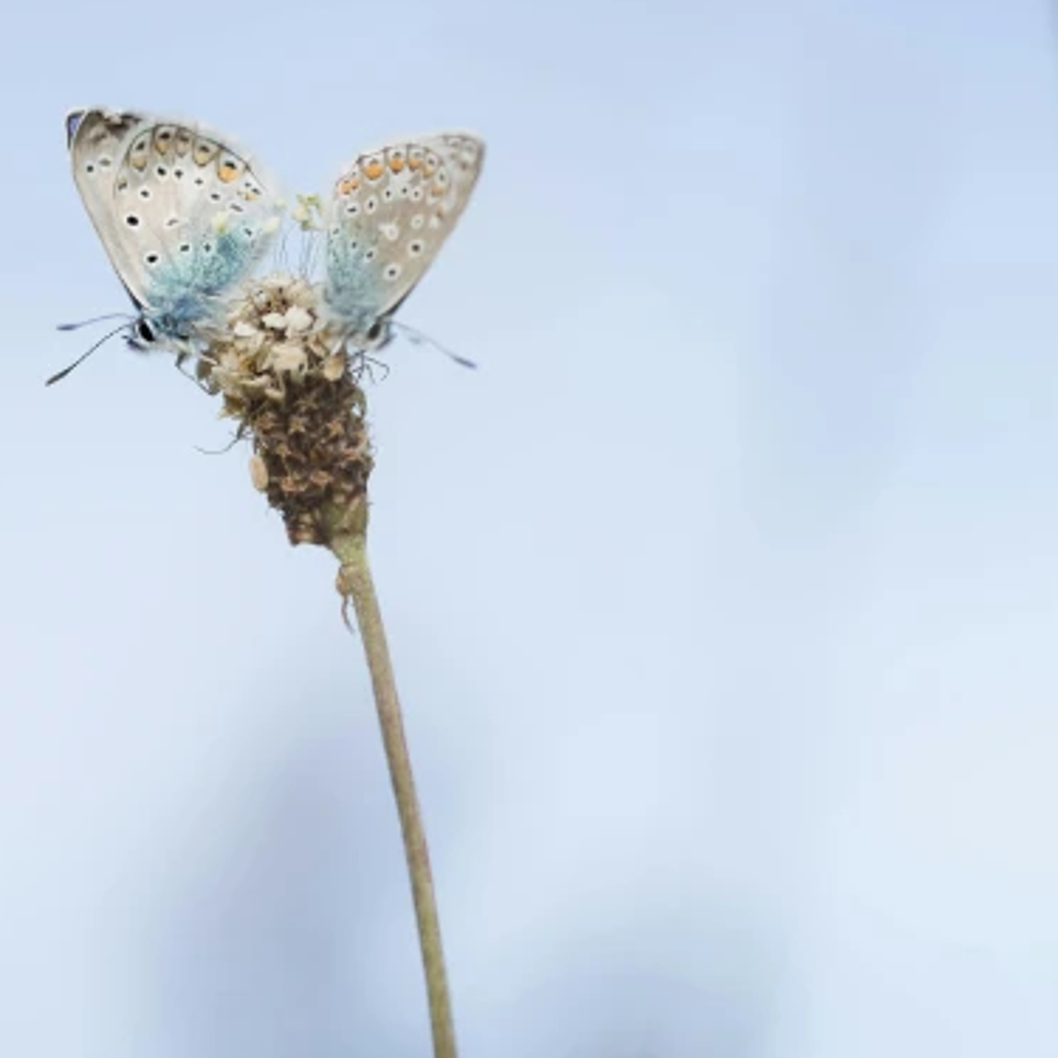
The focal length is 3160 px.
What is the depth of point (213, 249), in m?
0.239
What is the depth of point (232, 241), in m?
0.240
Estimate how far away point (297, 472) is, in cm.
22.4
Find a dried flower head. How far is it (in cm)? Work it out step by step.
Position in the image: (294, 407)
Edges: (255, 283), (331, 540)
Size in the image = √((331 − 255)² + (540 − 283)²) = 268 px
True size ≈ 1.9 cm
Depth = focal length × true size / size in the image = 3160 × 1.9 / 268 = 22.4 cm
